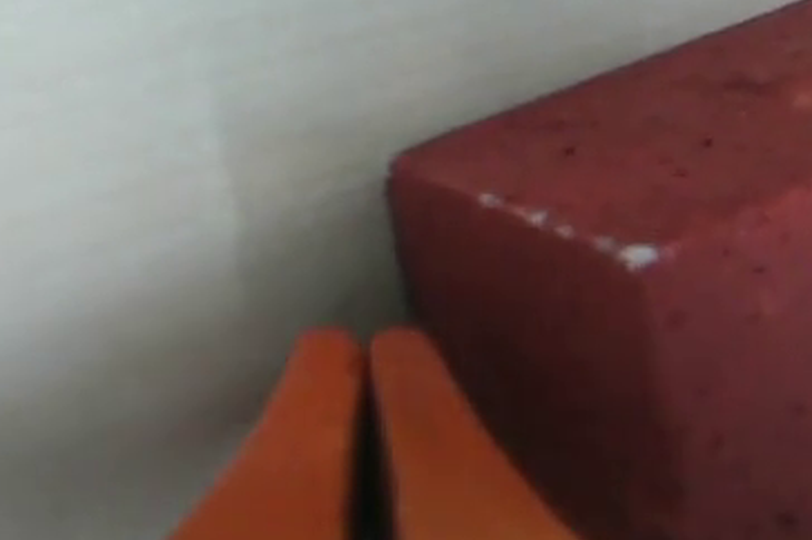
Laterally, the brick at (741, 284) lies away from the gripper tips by 3.2 cm right.
